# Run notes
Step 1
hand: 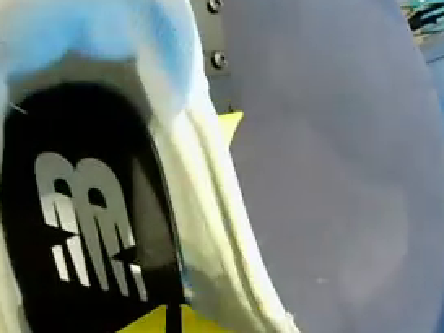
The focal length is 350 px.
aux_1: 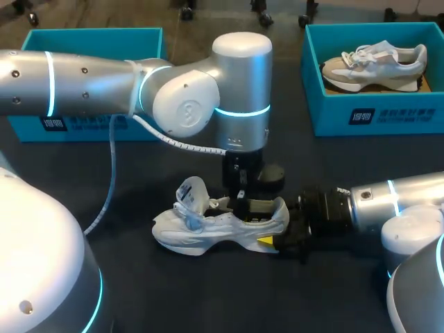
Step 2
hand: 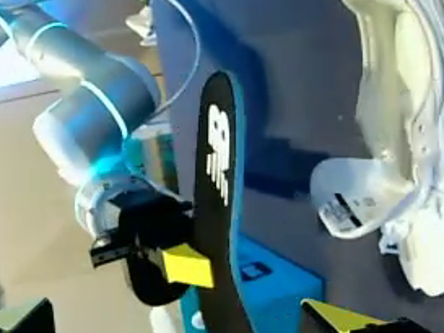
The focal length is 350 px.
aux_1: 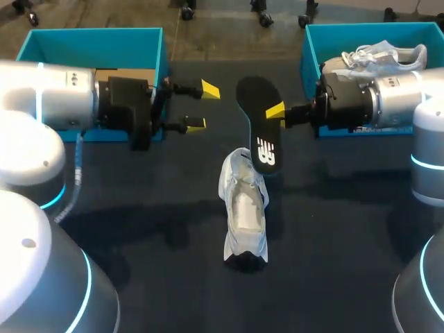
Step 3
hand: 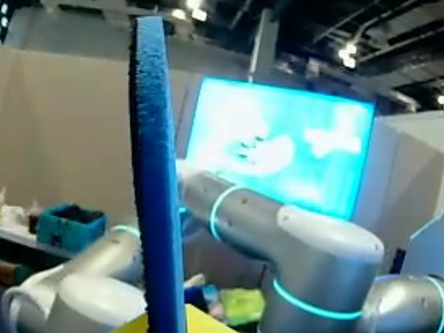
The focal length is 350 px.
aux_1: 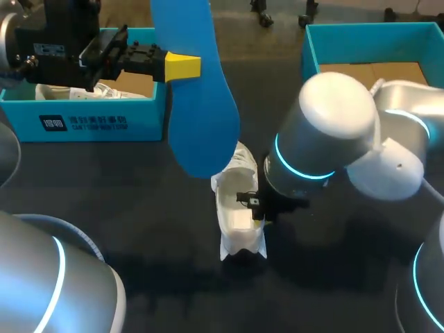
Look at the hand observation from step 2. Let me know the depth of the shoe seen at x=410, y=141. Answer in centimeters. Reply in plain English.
The camera is 21.3 cm from the shoe seen at x=410, y=141.
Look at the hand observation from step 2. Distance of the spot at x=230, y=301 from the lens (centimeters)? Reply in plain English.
20.6 cm or so.
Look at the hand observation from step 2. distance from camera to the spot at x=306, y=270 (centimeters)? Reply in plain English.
Around 54.1 cm.
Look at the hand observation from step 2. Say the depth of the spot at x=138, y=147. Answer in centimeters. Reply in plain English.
Approximately 173.0 cm.
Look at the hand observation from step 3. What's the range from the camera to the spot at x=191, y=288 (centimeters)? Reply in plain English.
Roughly 155.7 cm from the viewpoint.
